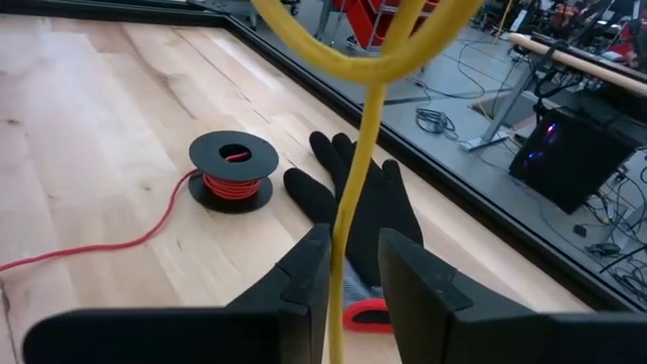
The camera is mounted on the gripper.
Question: distance from fingertips to the red cuff located at column 370, row 304 in centimeters?
Answer: 10.3

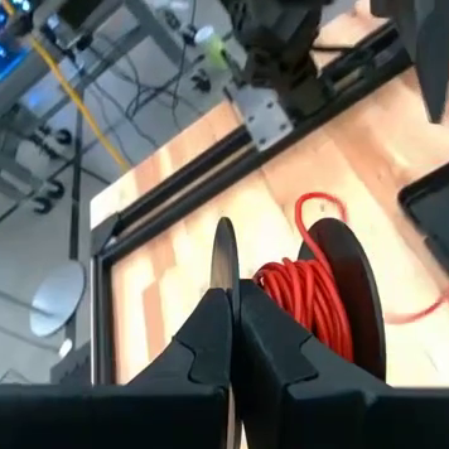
Question: distance from fingertips to the spool located at column 357, row 290 in centimeters?
Answer: 3.3

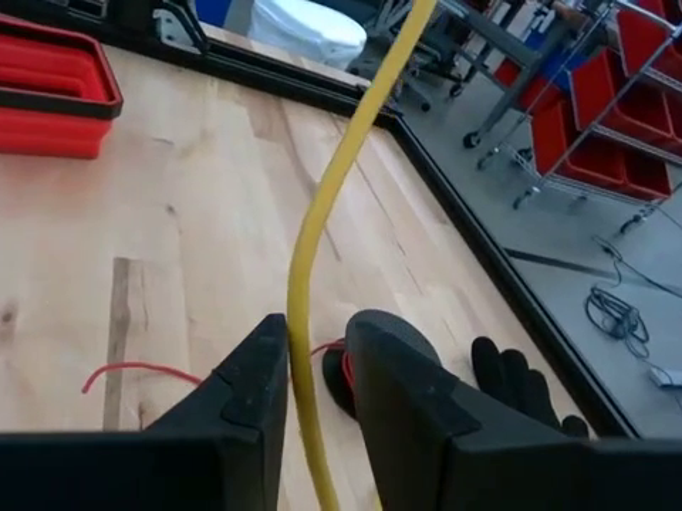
Question: distance from fingertips to the black glove located at column 510, row 383 in centimeters?
Answer: 27.8

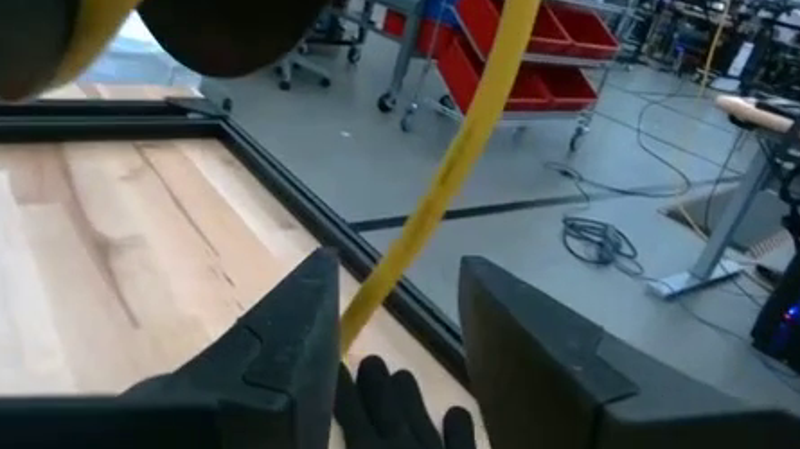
Question: distance from fingertips to the black glove located at column 401, row 430 in centimeters?
Answer: 25.1

